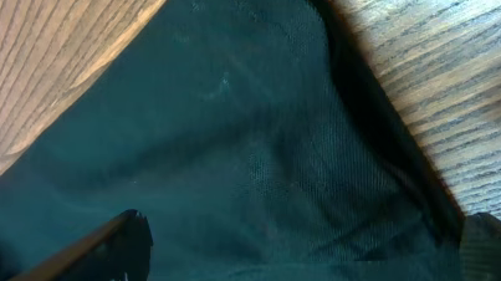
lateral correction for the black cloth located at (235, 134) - left
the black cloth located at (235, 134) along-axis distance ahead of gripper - 6.4 centimeters
